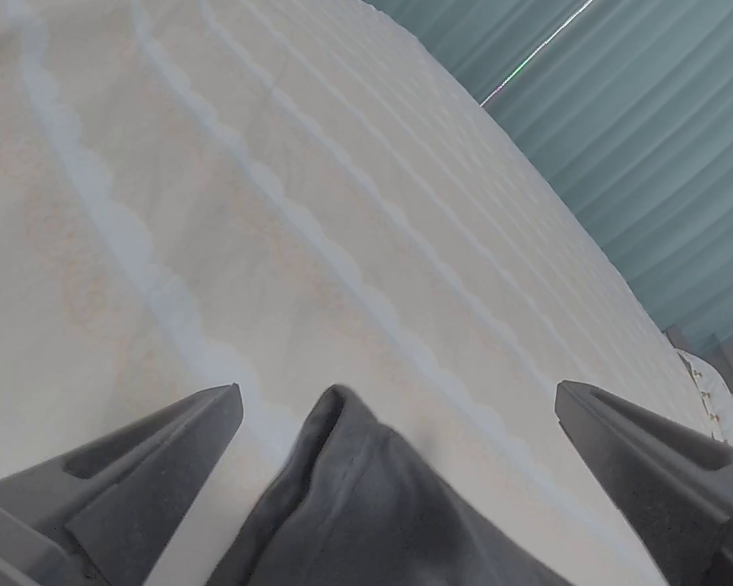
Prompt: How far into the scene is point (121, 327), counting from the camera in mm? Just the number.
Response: 92

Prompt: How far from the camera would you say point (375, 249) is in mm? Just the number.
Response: 191

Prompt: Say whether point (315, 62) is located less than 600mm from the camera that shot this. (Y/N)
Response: Y

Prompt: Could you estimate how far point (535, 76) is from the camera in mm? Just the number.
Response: 1047

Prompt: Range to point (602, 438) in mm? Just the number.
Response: 69

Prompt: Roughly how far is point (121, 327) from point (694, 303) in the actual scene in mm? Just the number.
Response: 1844

